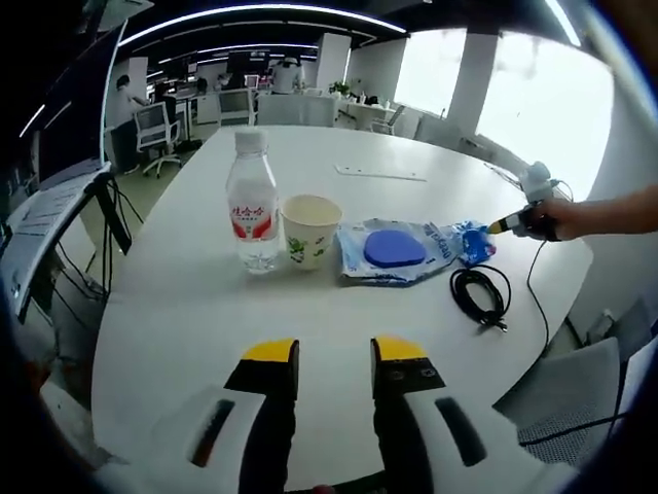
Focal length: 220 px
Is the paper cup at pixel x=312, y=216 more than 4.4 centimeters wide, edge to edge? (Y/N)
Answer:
Y
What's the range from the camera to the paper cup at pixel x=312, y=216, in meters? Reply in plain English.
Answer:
The distance between the lens and the paper cup at pixel x=312, y=216 is 0.280 meters.
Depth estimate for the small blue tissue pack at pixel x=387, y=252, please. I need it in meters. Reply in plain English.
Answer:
The depth of the small blue tissue pack at pixel x=387, y=252 is 0.320 meters.
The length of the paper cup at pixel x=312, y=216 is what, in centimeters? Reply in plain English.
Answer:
The estimated length of the paper cup at pixel x=312, y=216 is 9.0 centimeters.
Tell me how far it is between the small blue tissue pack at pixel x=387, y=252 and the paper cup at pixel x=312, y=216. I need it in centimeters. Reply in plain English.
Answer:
The small blue tissue pack at pixel x=387, y=252 and the paper cup at pixel x=312, y=216 sit about 12.5 centimeters from each other.
